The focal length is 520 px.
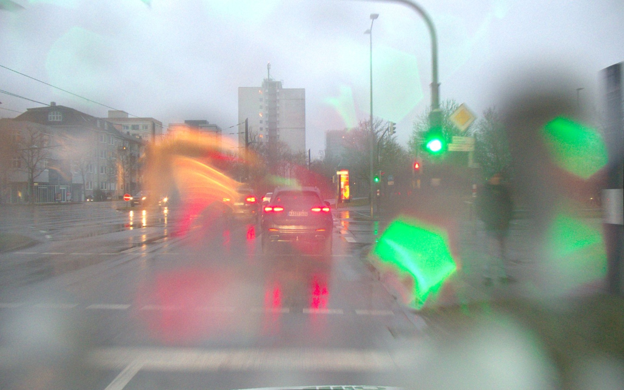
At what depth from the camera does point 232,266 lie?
12.5 meters

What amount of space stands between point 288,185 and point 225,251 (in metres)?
2.11

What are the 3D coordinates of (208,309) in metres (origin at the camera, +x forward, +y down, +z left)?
(6.95, 1.48, 1.44)

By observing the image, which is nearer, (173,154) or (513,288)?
(513,288)

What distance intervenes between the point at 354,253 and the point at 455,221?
2.84 meters

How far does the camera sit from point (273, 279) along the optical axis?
12529 mm

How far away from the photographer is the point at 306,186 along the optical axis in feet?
41.6

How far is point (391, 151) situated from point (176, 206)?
35.1 m

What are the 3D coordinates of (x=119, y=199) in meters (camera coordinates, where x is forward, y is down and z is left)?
(44.94, 0.65, 16.89)

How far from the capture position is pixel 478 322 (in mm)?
5697

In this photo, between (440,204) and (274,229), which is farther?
(274,229)

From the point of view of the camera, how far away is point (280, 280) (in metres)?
12.5

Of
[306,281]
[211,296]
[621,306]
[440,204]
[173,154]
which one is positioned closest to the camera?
[621,306]

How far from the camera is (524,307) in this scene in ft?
20.1

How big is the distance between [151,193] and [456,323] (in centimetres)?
4298

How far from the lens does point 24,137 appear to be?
72875mm

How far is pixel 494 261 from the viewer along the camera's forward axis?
8.61 metres

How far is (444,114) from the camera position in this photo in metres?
10.8

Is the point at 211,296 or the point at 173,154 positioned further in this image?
the point at 173,154

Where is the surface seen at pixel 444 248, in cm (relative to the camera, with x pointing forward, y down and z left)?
(1076, 111, -261)

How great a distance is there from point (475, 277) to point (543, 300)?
4.04m

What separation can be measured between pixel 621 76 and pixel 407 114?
4.94 m

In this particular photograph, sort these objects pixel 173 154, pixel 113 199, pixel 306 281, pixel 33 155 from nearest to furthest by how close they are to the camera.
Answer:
1. pixel 306 281
2. pixel 113 199
3. pixel 173 154
4. pixel 33 155
